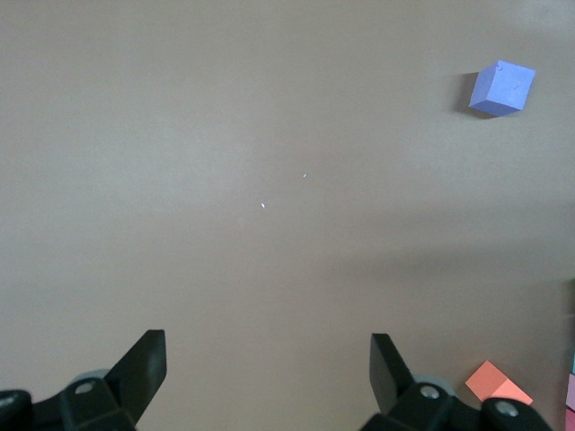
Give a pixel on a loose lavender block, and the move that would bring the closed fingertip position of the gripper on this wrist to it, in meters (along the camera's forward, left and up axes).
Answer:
(504,87), offset (0.367, -0.340, 0.265)

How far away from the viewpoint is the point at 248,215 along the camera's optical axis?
2.015ft

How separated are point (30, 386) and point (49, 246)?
0.272m

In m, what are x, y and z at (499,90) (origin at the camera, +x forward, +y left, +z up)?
(0.532, -0.323, 0.199)

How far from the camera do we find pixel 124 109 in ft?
1.957

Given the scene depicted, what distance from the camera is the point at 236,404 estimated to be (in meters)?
0.651

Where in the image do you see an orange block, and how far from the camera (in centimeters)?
(496, 384), 59.8 centimeters

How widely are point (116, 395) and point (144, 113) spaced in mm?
575

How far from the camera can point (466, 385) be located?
0.645m

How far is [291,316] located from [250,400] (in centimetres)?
18.1

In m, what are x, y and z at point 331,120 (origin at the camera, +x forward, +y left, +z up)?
(0.598, -0.070, 0.170)

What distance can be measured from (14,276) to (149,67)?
0.447 metres

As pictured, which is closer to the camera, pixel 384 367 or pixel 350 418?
pixel 384 367

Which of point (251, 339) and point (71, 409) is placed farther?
point (251, 339)

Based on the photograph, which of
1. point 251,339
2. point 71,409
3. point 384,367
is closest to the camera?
point 71,409

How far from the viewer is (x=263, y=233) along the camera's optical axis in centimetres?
61.8

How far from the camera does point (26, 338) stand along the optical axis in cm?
63.8

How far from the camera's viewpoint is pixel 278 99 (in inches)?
23.40

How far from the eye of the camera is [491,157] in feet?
1.980
